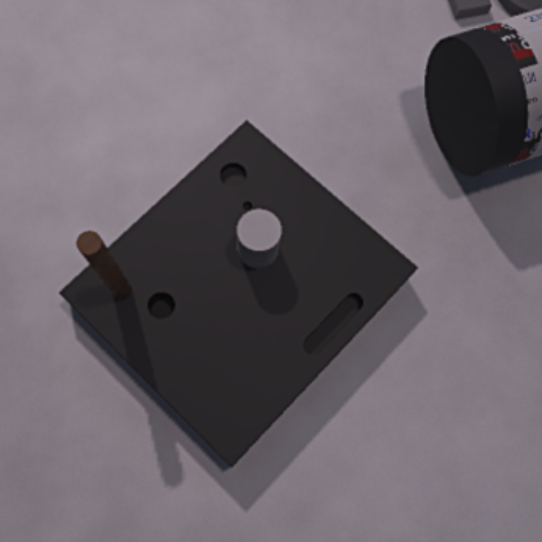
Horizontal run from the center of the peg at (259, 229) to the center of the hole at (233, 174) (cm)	4.1 cm
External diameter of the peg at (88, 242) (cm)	0.9 cm
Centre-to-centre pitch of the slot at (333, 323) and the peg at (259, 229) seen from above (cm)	5.1 cm
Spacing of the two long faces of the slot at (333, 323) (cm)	0.9 cm
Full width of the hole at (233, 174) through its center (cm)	1.4 cm
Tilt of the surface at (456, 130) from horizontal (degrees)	90 deg
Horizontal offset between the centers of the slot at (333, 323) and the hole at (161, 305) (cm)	8.1 cm
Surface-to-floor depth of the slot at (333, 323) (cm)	0.7 cm
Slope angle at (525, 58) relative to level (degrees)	4 deg
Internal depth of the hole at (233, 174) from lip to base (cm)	0.5 cm
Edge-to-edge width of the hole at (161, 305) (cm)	1.3 cm
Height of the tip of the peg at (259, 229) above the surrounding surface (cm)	2.5 cm
